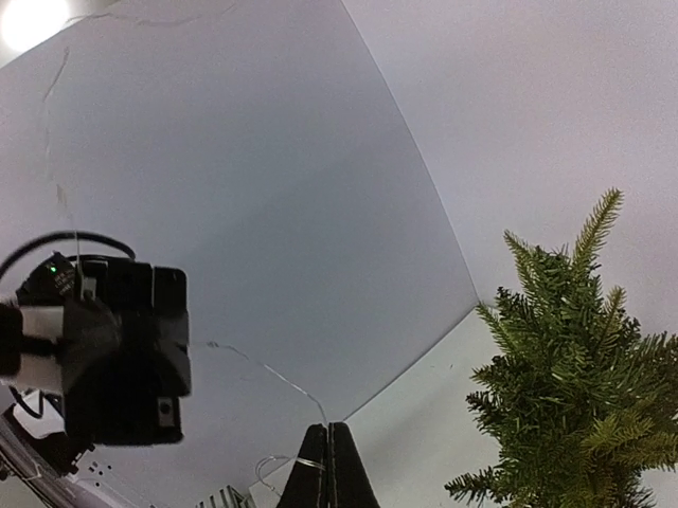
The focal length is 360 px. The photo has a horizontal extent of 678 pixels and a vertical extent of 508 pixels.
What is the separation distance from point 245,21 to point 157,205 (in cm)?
38.3

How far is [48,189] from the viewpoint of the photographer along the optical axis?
0.473 meters

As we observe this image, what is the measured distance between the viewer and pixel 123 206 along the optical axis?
21.03 inches

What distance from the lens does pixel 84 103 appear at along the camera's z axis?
1.582 feet

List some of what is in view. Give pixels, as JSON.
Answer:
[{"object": "thin wire", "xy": [265, 366]}]

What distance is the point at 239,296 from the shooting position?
0.632 metres

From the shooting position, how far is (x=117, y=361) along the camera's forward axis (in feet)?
0.342

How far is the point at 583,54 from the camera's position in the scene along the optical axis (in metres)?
0.364

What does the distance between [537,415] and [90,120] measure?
0.709 meters

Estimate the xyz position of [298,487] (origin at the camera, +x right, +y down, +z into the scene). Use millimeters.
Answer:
(-7, 47, 64)

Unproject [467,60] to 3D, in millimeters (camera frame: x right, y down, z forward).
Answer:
(231, -330, 531)

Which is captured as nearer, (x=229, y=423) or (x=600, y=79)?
(x=600, y=79)

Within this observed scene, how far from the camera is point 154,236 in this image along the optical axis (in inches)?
22.07

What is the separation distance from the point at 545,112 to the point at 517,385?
436 millimetres

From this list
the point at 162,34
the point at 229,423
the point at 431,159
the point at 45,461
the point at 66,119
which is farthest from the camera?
the point at 431,159

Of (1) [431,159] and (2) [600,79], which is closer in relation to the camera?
(2) [600,79]

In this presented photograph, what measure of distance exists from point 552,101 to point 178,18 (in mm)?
651

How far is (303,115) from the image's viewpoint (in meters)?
0.650
